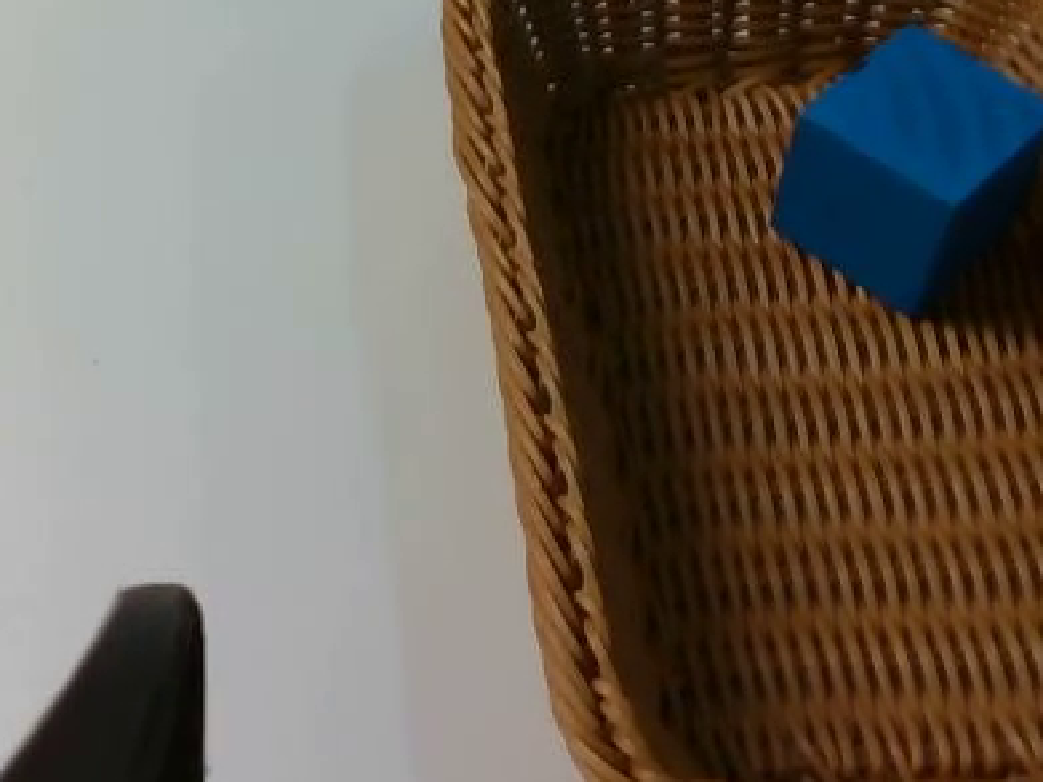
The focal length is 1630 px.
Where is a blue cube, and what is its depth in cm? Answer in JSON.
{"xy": [916, 158], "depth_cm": 44.3}
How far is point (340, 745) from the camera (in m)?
0.416
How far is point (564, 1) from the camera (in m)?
0.529
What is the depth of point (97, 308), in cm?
51.7
